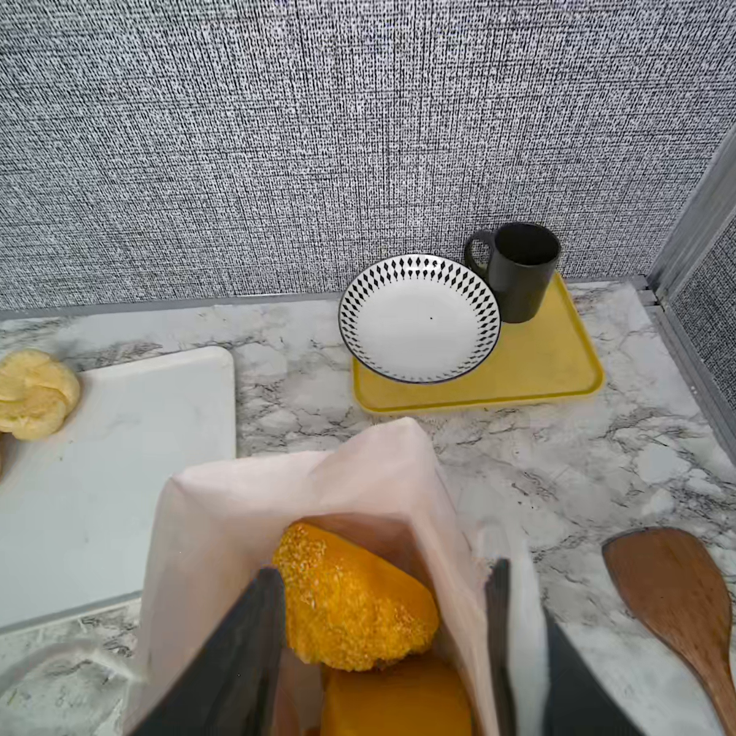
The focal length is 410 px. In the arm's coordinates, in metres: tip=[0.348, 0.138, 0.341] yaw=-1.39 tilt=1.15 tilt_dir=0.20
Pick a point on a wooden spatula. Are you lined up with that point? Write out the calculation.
Wooden spatula: at (676, 592)
Spot straight below the gripper: (395, 664)
Error right in the picture ≈ 0.255 m
Error up in the picture ≈ 0.066 m
Picture right, in the arm's axes = (cos(yaw), sin(yaw)) = (cos(-1.39), sin(-1.39)) = (0.180, -0.984)
Picture up, in the arm's axes = (-sin(yaw), cos(yaw)) = (0.984, 0.180)
Move = error right · picture right + error up · picture up = 0.255 · (0.180, -0.984) + 0.066 · (0.984, 0.180) = (0.111, -0.239) m
New position = tip + move = (0.348, 0.138) + (0.111, -0.239) = (0.459, -0.101) m
Distance to move = √(0.111² + (-0.239)²) = 0.264 m
Lined up (within 0.02 m)? 0.264 ≥ 0.02, so no
